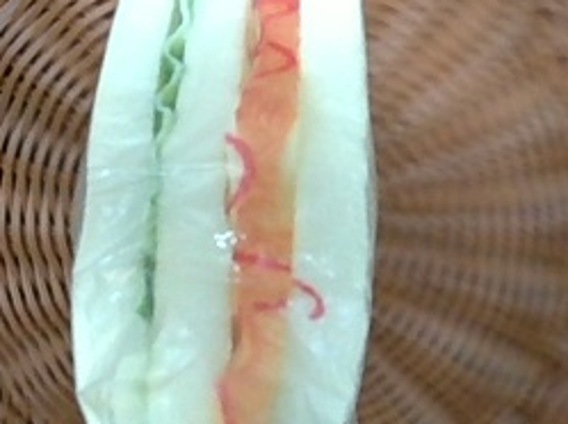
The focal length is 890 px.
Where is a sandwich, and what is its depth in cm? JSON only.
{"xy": [231, 283], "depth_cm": 13.8}
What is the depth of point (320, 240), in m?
0.141
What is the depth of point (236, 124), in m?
0.148
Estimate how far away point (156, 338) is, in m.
0.135
